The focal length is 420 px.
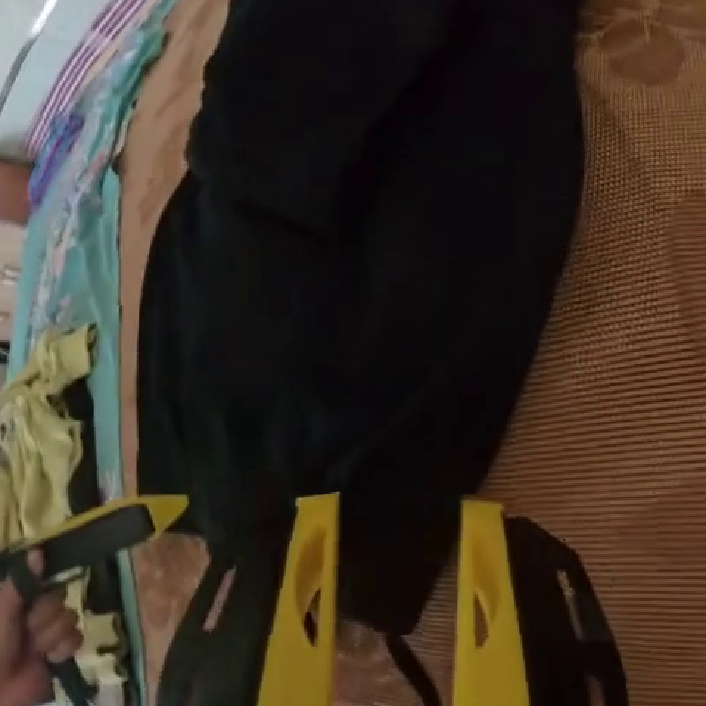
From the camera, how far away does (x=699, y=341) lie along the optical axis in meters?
0.129

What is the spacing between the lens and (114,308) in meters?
0.512

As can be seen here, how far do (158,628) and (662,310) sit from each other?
0.470 metres

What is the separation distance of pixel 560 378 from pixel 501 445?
1.53 inches

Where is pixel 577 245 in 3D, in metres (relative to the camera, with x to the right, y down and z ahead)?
(0.094, -0.053, 0.170)

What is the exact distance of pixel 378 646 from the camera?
0.585 feet

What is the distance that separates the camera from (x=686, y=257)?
13.9cm

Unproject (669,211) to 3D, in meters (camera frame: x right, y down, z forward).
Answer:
(0.127, -0.072, 0.147)

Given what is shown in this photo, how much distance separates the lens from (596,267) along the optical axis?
0.162 meters

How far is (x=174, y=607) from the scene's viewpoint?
313mm

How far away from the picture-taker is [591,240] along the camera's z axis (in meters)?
0.166

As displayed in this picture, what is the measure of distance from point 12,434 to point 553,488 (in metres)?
0.820

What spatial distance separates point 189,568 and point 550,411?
306mm

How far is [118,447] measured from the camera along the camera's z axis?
433 millimetres

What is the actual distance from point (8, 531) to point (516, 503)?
781 millimetres

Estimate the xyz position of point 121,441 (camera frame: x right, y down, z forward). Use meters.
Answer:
(-0.263, 0.082, 0.430)

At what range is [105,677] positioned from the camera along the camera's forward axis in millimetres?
335
